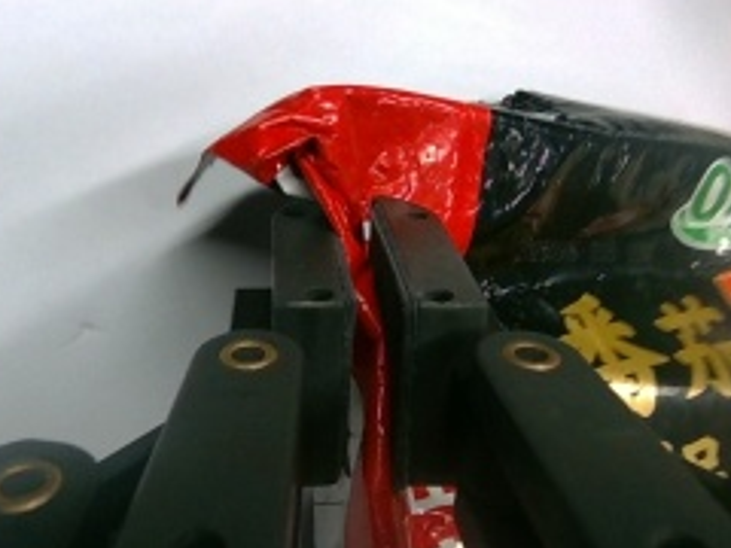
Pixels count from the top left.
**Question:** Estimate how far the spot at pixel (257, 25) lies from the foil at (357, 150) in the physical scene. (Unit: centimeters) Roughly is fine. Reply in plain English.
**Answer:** In the real scene, the foil at (357, 150) and the spot at pixel (257, 25) are separated by 6 centimeters, point to point.

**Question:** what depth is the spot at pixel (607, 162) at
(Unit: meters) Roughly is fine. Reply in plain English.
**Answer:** The range from the camera to the spot at pixel (607, 162) is 0.13 meters.

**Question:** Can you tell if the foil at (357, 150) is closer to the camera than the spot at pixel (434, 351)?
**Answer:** No.

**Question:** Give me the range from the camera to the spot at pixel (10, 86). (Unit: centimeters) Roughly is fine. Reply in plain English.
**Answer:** The distance between the lens and the spot at pixel (10, 86) is 12 centimeters.

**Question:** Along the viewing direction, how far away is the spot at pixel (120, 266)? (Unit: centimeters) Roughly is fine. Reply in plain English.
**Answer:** In camera coordinates, the spot at pixel (120, 266) has a depth of 12 centimeters.

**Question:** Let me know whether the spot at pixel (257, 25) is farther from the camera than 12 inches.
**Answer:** No.

